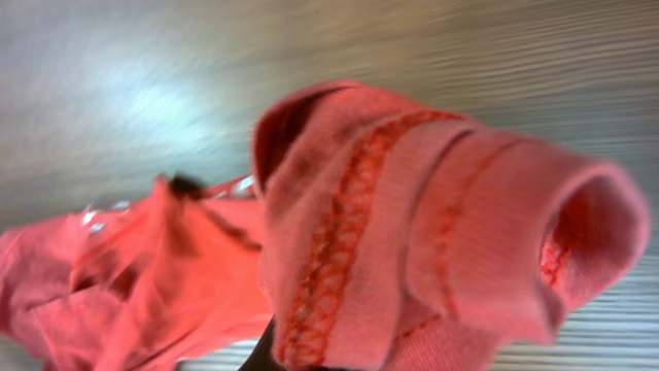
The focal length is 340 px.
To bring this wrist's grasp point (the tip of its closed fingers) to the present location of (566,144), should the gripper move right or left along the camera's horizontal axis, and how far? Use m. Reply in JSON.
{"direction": "right", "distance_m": 0.149}

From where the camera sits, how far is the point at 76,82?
0.271 meters

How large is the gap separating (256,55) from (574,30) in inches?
7.80

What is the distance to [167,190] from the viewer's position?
0.267m

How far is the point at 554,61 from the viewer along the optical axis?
0.198 metres

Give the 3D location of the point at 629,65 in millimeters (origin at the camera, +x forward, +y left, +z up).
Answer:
(191, -175, 69)

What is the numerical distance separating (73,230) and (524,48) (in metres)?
0.376

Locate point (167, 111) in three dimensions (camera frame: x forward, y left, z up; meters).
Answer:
(0.258, 0.123, 0.056)

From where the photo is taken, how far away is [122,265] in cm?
27.8

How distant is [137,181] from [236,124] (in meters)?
0.104

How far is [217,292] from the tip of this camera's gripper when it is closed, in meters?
0.191

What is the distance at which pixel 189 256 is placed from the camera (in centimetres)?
26.1

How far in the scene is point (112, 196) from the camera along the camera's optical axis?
0.285 metres

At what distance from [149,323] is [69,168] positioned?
15.2cm

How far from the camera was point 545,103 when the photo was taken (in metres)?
0.203

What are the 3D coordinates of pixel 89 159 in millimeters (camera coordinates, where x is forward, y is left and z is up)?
(283, 203, 22)

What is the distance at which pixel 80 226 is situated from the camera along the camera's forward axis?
29.1 cm

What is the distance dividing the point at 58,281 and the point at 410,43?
352mm

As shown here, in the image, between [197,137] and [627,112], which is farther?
[197,137]

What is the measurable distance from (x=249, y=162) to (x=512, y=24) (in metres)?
0.194

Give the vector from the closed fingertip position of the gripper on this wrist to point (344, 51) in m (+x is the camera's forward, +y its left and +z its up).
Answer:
(0.127, -0.012, 0.124)

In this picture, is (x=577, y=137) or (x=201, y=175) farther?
(x=201, y=175)

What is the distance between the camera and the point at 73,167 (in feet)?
0.944

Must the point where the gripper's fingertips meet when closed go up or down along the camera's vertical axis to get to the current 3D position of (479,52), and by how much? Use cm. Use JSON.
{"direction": "up", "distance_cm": 11.7}

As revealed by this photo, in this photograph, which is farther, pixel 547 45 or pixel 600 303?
pixel 600 303
